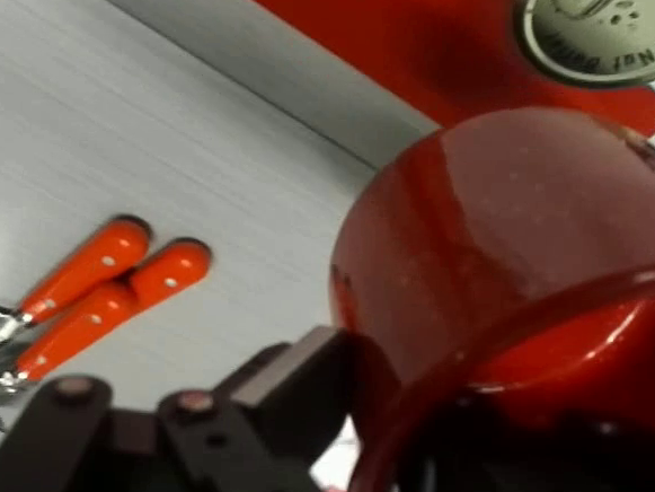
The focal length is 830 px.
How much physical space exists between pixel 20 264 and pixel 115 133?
0.105 m

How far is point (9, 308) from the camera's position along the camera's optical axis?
14.77 inches

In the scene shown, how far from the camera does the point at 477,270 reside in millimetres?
130

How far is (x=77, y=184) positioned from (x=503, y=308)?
0.700ft

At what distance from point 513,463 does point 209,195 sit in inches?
7.80

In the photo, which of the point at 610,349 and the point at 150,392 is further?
the point at 150,392

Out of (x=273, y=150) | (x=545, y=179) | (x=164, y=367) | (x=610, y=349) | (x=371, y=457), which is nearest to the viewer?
(x=371, y=457)

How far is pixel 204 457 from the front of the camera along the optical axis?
109 millimetres

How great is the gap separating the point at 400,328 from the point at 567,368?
86 millimetres

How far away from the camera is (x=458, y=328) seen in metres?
0.123

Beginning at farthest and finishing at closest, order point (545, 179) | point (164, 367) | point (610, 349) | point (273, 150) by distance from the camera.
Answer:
point (164, 367), point (273, 150), point (610, 349), point (545, 179)

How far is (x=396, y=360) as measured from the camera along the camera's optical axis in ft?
0.430

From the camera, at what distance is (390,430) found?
124mm

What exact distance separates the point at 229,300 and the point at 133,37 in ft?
0.442

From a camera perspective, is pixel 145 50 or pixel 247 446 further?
pixel 145 50

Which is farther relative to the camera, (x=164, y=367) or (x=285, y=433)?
(x=164, y=367)

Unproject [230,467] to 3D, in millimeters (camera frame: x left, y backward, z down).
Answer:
(13, -107, 29)

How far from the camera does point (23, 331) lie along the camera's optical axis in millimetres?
367

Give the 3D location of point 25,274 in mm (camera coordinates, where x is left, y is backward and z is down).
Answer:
(133, -350, 13)

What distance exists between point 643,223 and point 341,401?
5.0cm

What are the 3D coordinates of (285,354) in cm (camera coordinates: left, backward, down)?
(0.8, -15.0, 2.0)

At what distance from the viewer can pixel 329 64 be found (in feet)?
0.849

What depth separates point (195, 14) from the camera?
24.2 cm
